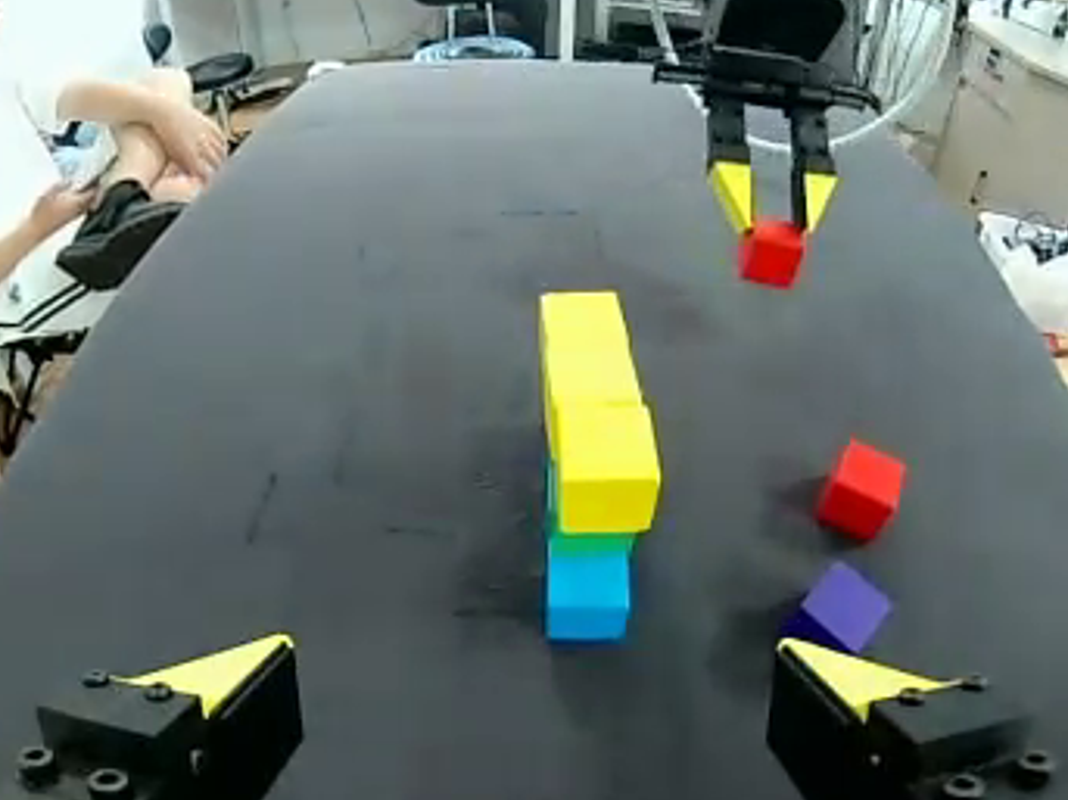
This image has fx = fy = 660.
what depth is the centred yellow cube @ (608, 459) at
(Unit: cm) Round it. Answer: 20 centimetres
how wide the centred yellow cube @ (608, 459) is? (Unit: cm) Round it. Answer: 3 centimetres
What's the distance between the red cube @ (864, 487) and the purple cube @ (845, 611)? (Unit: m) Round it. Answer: 0.06 metres
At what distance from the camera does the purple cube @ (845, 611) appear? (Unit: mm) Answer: 224 millimetres
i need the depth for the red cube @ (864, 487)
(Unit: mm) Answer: 264 millimetres
